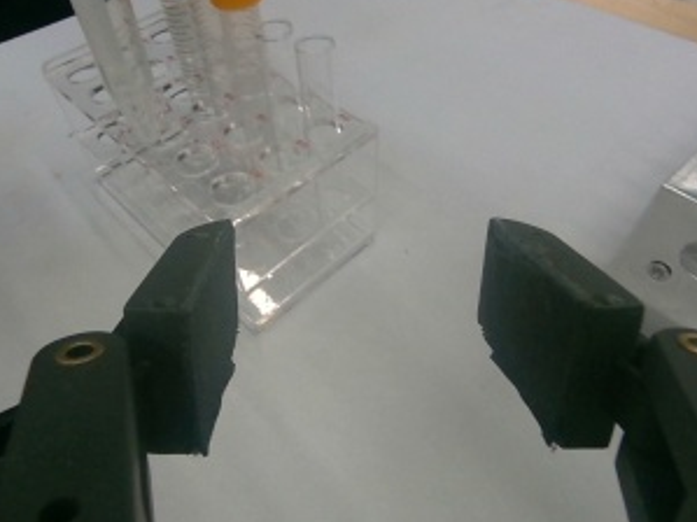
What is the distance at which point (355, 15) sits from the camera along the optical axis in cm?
40.8

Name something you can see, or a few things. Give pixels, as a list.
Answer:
- clear rack (227, 168)

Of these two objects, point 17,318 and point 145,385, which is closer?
point 145,385

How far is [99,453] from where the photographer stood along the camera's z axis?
52 millimetres

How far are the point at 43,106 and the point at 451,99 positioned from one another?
0.28m

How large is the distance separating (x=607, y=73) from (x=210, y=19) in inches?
10.82

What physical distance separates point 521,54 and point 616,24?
86 millimetres

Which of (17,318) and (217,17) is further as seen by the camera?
(17,318)

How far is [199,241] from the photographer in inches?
3.77

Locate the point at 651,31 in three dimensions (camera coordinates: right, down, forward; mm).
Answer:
(223, -169, 383)

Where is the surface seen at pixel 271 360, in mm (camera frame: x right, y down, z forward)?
(-34, 44, 224)

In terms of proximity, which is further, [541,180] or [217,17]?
[541,180]

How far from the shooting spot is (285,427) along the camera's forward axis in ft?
0.67

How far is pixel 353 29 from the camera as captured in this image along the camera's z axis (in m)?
0.40

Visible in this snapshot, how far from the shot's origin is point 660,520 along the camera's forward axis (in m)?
0.07

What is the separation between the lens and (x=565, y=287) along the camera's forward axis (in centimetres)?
8.0

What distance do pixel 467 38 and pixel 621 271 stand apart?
23.9 cm

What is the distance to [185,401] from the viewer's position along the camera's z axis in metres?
0.07
